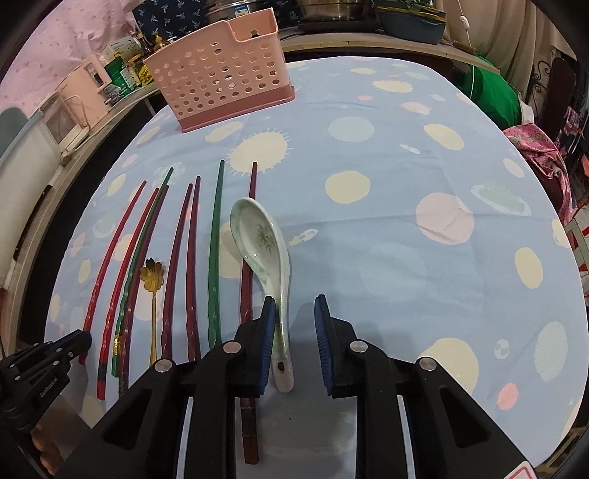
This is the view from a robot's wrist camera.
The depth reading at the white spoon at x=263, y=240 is 6 inches.
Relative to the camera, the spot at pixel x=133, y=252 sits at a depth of 7 inches.
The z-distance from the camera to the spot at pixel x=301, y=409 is 4 inches.
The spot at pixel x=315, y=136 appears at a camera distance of 8 inches.
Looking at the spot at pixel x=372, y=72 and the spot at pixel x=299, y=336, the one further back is the spot at pixel x=372, y=72.
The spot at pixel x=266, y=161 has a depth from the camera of 8 inches.
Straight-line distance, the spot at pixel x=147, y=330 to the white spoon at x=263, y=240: 5 inches.
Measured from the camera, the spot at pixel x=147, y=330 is 6 inches away.
